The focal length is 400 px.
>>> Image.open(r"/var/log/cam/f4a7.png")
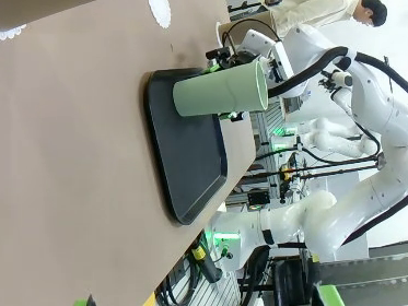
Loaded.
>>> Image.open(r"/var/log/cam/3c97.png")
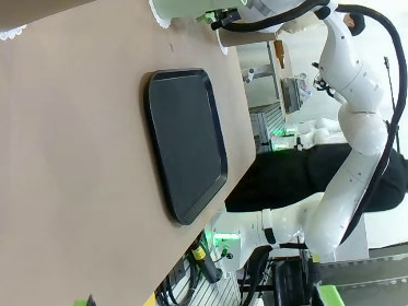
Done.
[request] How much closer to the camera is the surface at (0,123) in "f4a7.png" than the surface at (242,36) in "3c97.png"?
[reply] 30.4 in
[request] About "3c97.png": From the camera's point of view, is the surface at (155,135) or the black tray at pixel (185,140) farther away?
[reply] the black tray at pixel (185,140)
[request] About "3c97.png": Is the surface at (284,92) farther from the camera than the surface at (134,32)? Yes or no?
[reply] yes
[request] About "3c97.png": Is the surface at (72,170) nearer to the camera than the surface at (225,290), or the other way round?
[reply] the surface at (72,170)
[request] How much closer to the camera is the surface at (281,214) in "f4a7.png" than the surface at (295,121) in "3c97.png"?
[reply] 68.6 in
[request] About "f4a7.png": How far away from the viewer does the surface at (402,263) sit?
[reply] 166.2 in
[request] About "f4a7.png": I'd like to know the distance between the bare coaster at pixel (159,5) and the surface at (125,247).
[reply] 17.7 in
